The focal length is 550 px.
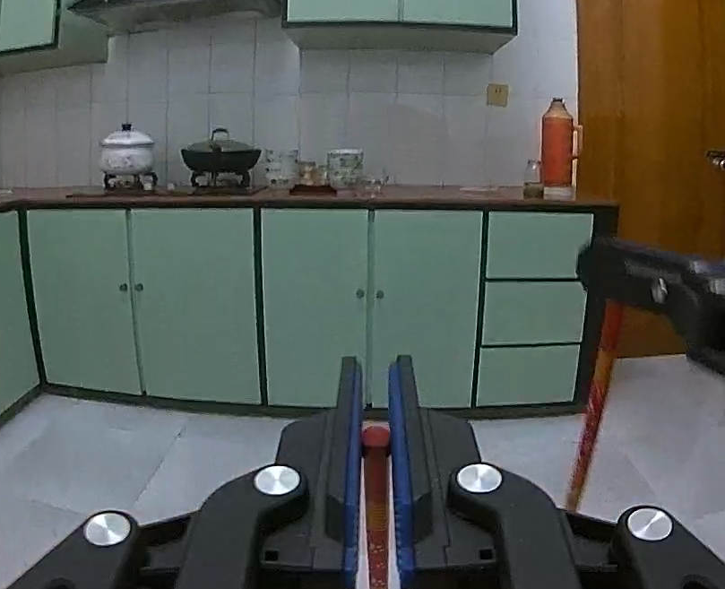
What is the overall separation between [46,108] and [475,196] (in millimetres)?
1998

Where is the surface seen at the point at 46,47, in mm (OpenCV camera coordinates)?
(-1239, -912, 1711)

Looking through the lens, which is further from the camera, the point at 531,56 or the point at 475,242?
the point at 531,56

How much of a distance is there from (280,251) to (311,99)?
2.508 feet

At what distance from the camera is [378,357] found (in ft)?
6.101

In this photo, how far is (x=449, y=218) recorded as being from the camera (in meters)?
1.719

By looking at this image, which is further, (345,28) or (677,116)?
(677,116)

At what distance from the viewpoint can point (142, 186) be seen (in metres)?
1.968

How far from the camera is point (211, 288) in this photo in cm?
181.5

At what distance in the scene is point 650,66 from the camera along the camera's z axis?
6.718ft

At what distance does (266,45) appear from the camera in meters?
2.096

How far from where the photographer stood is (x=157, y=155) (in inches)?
87.74

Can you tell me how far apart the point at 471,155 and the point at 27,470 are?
6.689 ft

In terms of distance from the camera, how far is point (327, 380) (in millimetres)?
1893

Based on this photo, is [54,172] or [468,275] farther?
[54,172]

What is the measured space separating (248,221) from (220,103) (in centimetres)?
74.1

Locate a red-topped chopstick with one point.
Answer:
(376,526)

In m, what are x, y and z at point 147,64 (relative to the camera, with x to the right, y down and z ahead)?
(-0.956, -0.987, 2.128)
